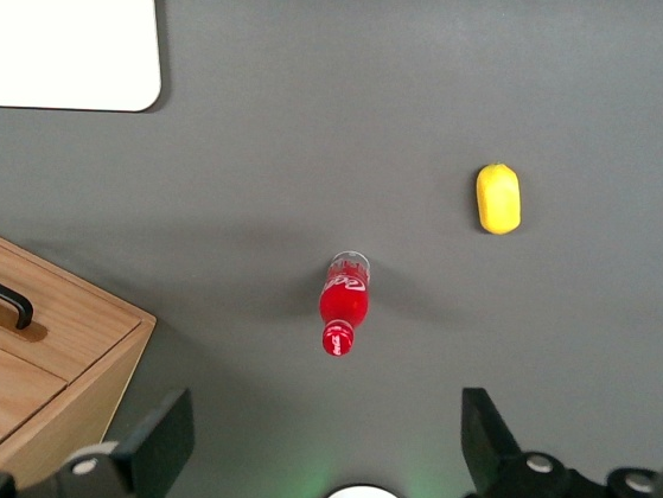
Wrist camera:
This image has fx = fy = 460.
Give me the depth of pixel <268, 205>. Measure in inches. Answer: 22.5 in
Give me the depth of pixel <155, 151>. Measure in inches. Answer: 22.1 in
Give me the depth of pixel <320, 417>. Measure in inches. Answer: 26.0 in
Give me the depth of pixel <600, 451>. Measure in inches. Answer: 25.1 in
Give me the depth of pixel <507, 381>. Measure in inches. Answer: 24.2 in
